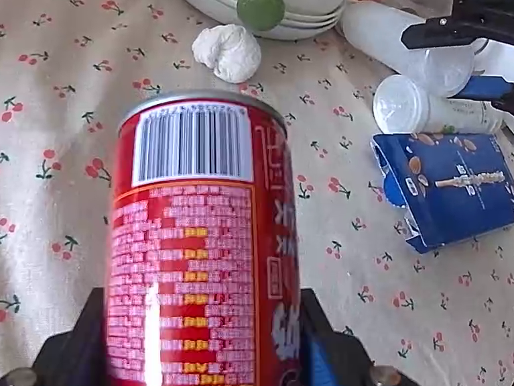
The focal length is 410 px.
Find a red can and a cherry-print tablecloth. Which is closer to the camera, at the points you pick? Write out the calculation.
Red can: pixel (202, 270), depth ≈ 7.6 cm
Cherry-print tablecloth: pixel (5, 189), depth ≈ 18.5 cm
Compare the depths: 7.6 < 18.5
Closer: red can
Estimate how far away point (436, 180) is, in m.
0.26
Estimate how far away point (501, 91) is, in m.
0.22
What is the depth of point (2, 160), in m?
0.19
